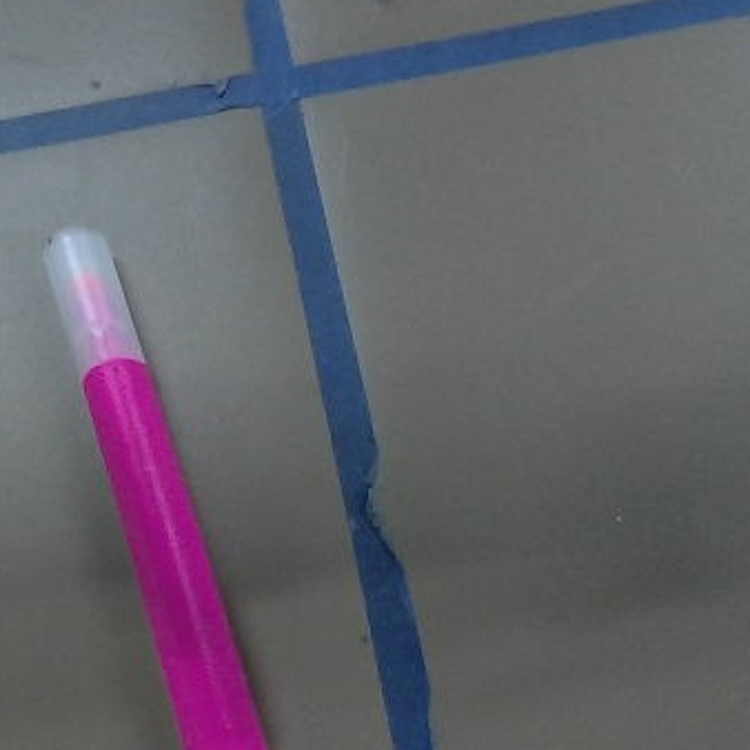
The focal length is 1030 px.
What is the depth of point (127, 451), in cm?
21.9
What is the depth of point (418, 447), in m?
0.23
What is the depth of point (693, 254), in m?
0.24
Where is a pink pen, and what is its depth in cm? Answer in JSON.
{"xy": [163, 546], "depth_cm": 21.0}
